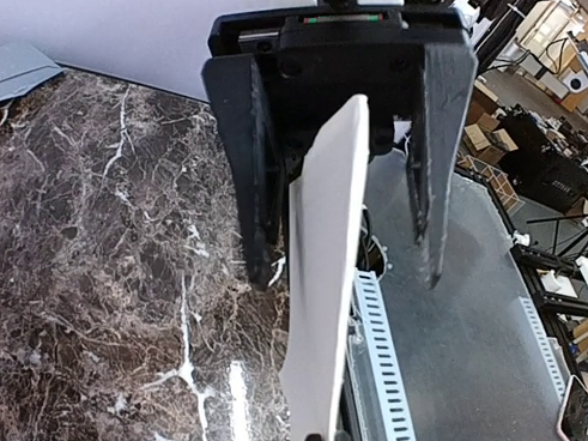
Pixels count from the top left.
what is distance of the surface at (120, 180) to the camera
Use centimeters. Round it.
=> 44 cm
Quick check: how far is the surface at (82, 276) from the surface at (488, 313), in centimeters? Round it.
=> 56 cm
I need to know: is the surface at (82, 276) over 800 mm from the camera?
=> no
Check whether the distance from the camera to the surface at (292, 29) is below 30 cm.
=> yes
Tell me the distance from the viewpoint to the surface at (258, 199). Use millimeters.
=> 128 mm
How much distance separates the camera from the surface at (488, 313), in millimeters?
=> 579 mm
